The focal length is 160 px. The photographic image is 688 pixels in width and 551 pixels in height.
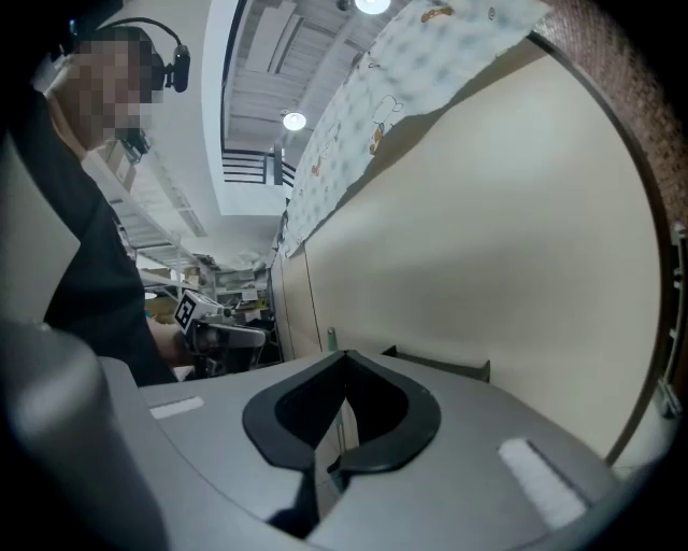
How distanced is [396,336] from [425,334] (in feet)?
0.235

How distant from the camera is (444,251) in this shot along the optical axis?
0.213 m

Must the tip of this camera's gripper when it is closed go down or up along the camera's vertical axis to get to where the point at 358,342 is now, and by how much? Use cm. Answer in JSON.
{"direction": "down", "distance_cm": 14.5}

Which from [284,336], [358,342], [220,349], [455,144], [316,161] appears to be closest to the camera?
[455,144]

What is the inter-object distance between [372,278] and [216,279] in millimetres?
3546

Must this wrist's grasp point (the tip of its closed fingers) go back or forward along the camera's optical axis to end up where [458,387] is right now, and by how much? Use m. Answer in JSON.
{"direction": "back", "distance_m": 0.057}

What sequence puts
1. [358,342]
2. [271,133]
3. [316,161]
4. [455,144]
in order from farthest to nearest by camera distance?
[271,133] → [316,161] → [358,342] → [455,144]

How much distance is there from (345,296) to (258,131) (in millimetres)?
5107

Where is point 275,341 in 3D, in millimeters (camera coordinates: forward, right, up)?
(2140, -1009, -1010)

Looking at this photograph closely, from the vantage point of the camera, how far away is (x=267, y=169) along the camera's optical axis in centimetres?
267.9

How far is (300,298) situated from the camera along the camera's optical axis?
945mm

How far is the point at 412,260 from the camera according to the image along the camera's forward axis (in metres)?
0.264

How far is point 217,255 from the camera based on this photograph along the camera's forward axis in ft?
9.170

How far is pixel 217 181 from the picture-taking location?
1724mm

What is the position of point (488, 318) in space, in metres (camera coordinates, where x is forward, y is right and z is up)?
(0.164, 0.183, -0.059)

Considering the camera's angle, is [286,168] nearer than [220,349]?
No

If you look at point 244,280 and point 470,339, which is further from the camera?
point 244,280

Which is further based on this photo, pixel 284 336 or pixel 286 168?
pixel 286 168

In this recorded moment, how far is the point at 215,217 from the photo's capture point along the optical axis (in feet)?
7.022

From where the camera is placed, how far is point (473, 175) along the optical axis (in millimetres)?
159

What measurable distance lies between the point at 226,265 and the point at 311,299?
9.855ft

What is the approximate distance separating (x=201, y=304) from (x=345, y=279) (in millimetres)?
341

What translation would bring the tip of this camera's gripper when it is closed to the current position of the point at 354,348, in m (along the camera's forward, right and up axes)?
(0.346, 0.032, -0.172)

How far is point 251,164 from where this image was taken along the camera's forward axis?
8.315ft

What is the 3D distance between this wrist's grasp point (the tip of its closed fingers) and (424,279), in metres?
0.198

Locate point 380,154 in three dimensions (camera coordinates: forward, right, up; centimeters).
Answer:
(27.0, 6.6, 22.6)

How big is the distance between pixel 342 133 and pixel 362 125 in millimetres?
106
